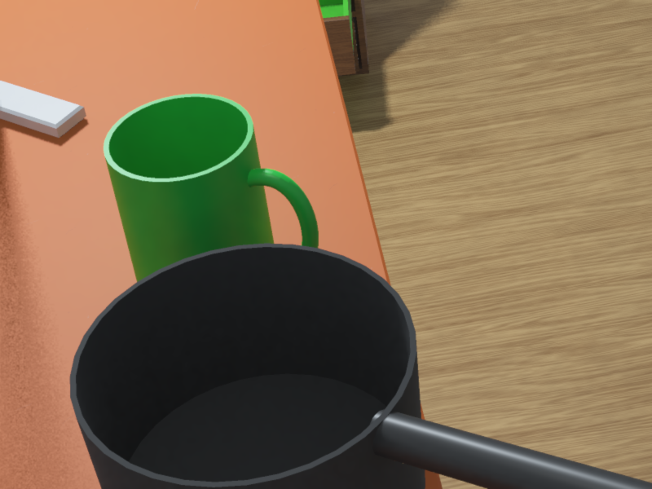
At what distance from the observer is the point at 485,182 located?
245.2 cm

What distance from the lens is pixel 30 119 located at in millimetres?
1065

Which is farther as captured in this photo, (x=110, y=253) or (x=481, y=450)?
(x=110, y=253)

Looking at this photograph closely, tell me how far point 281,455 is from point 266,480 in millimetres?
135

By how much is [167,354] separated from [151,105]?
15.6 centimetres

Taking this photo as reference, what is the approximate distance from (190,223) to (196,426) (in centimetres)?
11.2

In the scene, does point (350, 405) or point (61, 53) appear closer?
point (350, 405)

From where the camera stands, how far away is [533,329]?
2.165m

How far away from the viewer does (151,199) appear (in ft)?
2.689

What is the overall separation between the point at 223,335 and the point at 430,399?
128.7 cm

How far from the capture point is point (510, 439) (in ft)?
6.572

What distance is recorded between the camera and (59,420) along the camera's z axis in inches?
32.98

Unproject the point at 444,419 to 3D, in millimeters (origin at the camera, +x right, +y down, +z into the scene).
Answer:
(163, 241, 2046)

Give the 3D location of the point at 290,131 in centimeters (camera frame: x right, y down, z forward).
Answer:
(-2.5, -7.9, 103.4)

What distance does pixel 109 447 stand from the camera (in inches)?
30.45

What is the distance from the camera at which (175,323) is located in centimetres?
80.1

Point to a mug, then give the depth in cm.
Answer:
(199, 199), 81.9 cm

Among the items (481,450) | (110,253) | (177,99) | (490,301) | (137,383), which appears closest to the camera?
(481,450)
